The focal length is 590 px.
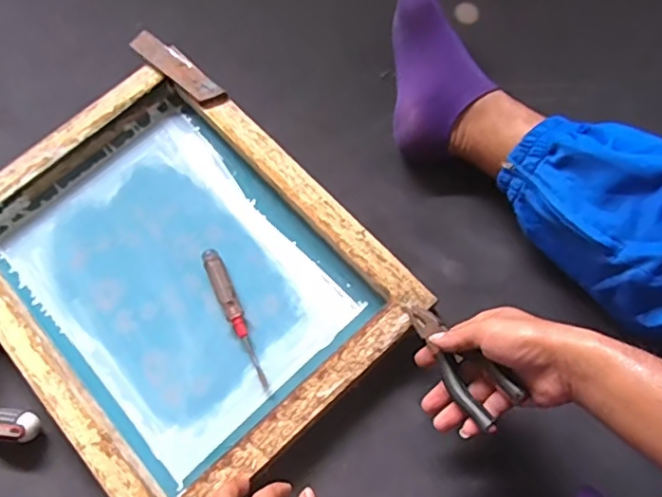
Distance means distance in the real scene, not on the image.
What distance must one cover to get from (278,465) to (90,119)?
0.469 meters

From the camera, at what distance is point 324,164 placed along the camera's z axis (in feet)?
2.406

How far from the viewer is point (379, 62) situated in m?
0.765

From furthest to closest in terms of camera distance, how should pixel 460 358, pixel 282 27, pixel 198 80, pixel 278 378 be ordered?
pixel 282 27
pixel 198 80
pixel 278 378
pixel 460 358

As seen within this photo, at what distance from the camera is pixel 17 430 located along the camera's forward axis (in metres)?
0.605

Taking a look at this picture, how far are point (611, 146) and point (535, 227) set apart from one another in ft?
0.362

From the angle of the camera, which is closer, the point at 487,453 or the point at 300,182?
the point at 487,453

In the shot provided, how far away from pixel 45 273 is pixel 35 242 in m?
0.045

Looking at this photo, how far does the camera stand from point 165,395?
2.123ft

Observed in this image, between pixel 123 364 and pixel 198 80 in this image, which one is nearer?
pixel 123 364

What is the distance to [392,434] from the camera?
0.614 m

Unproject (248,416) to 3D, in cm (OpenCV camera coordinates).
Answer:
(-8.8, 17.9, 62.7)

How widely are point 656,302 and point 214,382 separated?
17.64 inches

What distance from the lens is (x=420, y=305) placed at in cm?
61.7

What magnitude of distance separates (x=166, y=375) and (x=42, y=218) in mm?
257

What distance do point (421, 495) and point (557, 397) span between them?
191mm

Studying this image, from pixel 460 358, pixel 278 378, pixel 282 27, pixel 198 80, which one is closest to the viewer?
pixel 460 358

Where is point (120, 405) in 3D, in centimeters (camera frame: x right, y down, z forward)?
(-22.9, 17.1, 64.3)

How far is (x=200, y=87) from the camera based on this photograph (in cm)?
72.2

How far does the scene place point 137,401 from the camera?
2.111ft

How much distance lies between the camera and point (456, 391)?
1.778ft

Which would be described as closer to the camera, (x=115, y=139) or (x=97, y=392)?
(x=97, y=392)

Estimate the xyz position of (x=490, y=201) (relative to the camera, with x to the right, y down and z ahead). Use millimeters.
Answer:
(185, -54, 684)
